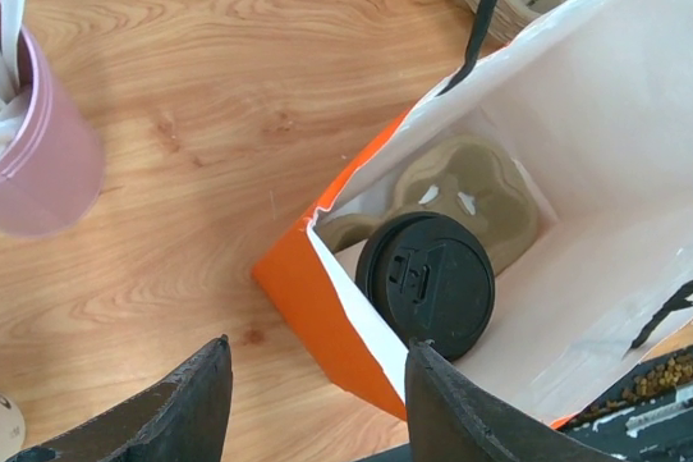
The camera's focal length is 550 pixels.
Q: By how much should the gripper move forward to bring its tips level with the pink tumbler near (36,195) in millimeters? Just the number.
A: 160
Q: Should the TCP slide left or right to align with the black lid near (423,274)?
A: right
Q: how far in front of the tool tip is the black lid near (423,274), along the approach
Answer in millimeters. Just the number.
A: 128
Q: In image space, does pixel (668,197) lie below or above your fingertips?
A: above
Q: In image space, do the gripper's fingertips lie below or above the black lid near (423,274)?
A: below
